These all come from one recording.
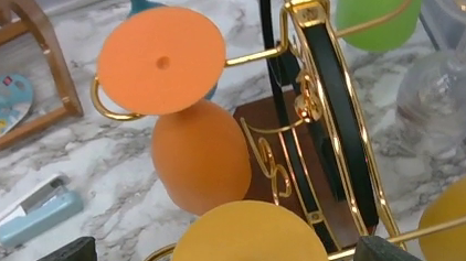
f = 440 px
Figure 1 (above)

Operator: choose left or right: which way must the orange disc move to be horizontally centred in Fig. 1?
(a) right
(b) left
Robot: a
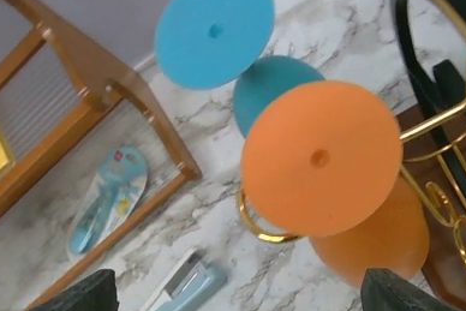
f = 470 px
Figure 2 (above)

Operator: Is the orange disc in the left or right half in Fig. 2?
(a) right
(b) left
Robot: a
